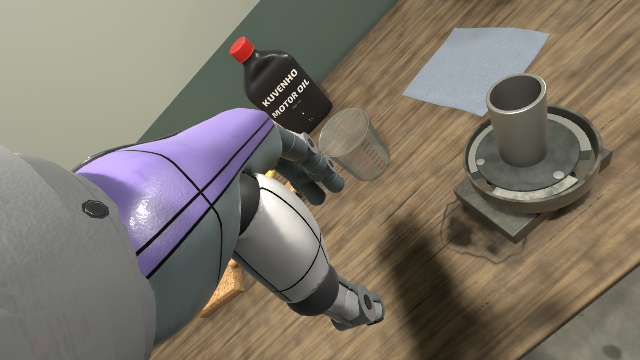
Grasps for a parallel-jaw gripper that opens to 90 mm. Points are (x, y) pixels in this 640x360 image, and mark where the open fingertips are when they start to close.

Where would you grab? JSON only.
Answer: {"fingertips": [[468, 118], [568, 88]]}

